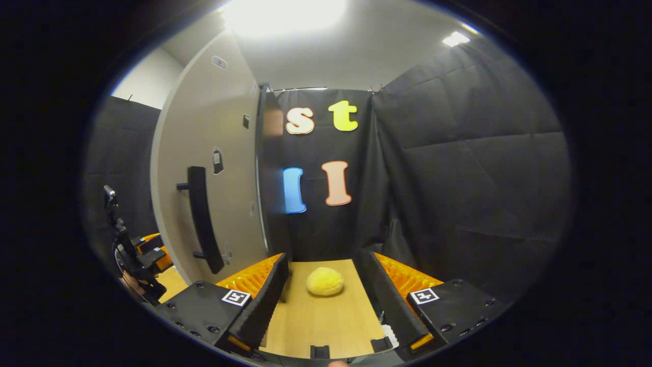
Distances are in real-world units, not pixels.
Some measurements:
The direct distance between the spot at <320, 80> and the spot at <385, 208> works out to 107cm.
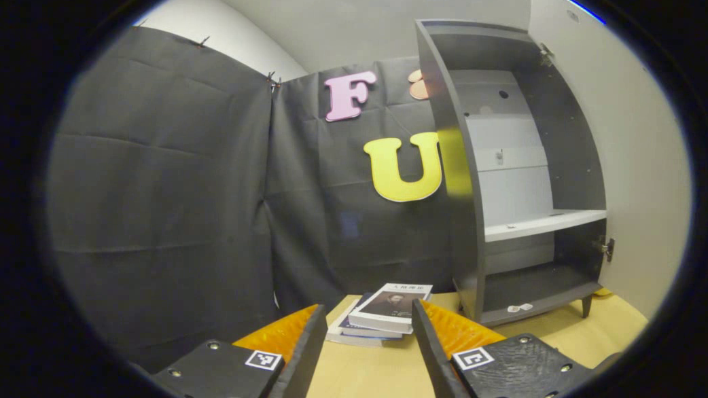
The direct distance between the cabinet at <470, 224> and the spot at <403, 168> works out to 56cm.
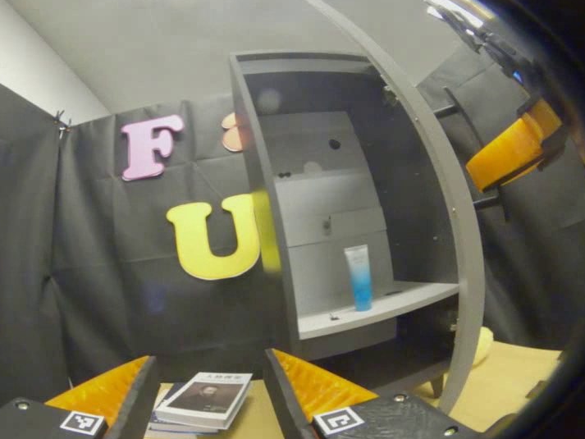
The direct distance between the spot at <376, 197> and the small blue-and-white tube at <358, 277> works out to 40cm.
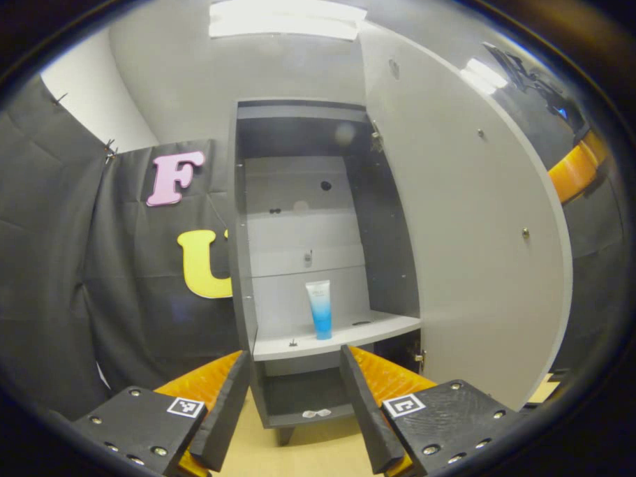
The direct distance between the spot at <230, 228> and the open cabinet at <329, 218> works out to 44cm.
